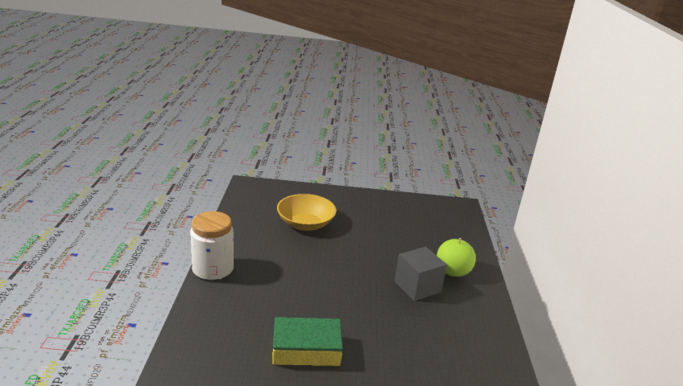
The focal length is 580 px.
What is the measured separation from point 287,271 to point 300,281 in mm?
34

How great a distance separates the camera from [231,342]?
870 millimetres

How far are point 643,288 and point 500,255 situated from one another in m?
1.70

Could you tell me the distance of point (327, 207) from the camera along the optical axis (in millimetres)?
1197

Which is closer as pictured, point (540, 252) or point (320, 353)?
point (320, 353)

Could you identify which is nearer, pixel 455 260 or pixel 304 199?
pixel 455 260

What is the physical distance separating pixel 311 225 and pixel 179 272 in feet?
3.94

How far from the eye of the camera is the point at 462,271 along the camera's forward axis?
1.03 m

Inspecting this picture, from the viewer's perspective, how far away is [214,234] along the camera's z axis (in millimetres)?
948

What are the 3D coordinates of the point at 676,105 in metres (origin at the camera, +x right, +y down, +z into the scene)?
(0.428, -0.112, 0.747)

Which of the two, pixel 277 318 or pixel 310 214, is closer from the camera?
pixel 277 318

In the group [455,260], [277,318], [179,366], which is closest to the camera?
[179,366]

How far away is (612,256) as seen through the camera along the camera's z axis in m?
0.88

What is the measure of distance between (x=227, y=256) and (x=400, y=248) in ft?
1.11

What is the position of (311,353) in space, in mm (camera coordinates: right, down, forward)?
(-43, 228, 830)

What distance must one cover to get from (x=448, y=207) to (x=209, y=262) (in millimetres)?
561

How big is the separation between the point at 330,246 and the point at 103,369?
1.01 meters

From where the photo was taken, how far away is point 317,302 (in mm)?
967

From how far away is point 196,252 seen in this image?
969mm

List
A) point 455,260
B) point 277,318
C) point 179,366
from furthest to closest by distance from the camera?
point 455,260 > point 277,318 > point 179,366

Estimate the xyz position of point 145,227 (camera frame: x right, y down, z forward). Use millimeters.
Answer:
(-807, 141, 2406)

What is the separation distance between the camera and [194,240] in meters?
0.96

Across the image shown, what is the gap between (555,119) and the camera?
3.862 ft
